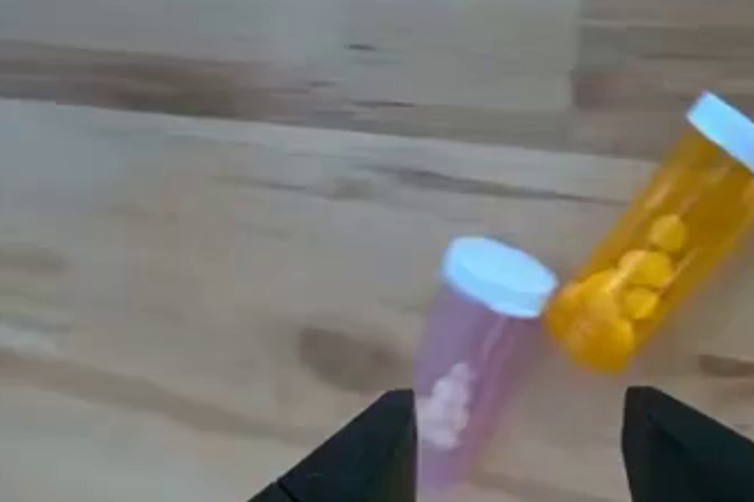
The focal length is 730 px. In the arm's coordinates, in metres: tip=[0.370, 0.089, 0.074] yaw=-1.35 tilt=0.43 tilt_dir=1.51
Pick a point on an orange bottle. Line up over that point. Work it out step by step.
Orange bottle: at (672, 237)
Where the gripper would land: (619, 313)
Gap right in the picture ≈ 0.010 m
Gap up in the picture ≈ 0.017 m
Picture right, in the arm's axes = (cos(yaw), sin(yaw)) = (cos(-1.35), sin(-1.35)) = (0.219, -0.976)
Picture up, in the arm's axes = (-sin(yaw), cos(yaw)) = (0.976, 0.219)
Move = gap right · picture right + gap up · picture up = 0.010 · (0.219, -0.976) + 0.017 · (0.976, 0.219) = (0.019, -0.006) m
Target = tip + move = (0.370, 0.089) + (0.019, -0.006) = (0.389, 0.083) m
Length of the move = √(0.019² + (-0.006)²) = 0.01992 m
Lined up before the move (within 0.02 m)? 0.01992 < 0.02, so yes
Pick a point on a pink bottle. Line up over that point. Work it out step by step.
Pink bottle: at (471, 346)
Where the gripper would land: (619, 313)
Gap right in the picture ≈ -0.042 m
Gap up in the picture ≈ -0.016 m
Picture right, in the arm's axes = (cos(yaw), sin(yaw)) = (cos(-1.35), sin(-1.35)) = (0.219, -0.976)
Picture up, in the arm's axes = (-sin(yaw), cos(yaw)) = (0.976, 0.219)
Move = gap right · picture right + gap up · picture up = -0.042 · (0.219, -0.976) + (-0.016) · (0.976, 0.219) = (-0.025, 0.037) m
Target = tip + move = (0.370, 0.089) + (-0.025, 0.037) = (0.345, 0.126) m
Length of the move = √((-0.025)² + 0.037²) = 0.045 m
Lined up before the move (within 0.02 m)? 0.045 ≥ 0.02, so no
